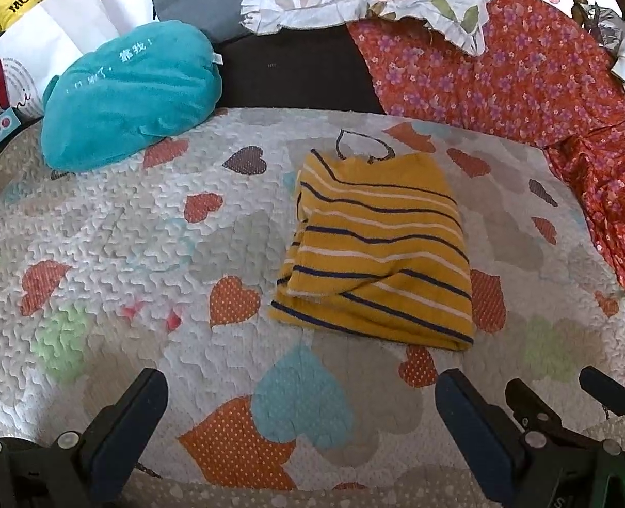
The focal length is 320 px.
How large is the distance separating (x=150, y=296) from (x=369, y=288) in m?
0.227

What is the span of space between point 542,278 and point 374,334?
0.290 meters

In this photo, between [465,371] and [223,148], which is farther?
[223,148]

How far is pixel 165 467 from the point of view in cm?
20.0

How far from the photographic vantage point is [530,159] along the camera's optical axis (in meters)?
0.579

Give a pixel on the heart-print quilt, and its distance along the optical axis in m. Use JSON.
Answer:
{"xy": [109, 262], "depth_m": 0.340}

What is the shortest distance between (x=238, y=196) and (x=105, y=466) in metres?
0.404

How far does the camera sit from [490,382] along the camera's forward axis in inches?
10.28

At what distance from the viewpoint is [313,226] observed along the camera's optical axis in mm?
287

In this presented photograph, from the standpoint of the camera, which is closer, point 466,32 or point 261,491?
point 261,491

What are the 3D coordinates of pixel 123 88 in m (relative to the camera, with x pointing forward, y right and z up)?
(0.415, -0.314, 0.289)

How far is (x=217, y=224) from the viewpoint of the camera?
394 mm

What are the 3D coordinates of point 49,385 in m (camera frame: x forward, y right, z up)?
(0.220, -0.269, -0.129)

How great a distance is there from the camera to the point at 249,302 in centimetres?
31.2

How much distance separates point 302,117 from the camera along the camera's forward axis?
59.2cm

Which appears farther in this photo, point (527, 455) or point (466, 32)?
point (466, 32)

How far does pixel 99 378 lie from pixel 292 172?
1.235 feet

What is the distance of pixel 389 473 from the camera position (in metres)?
0.209
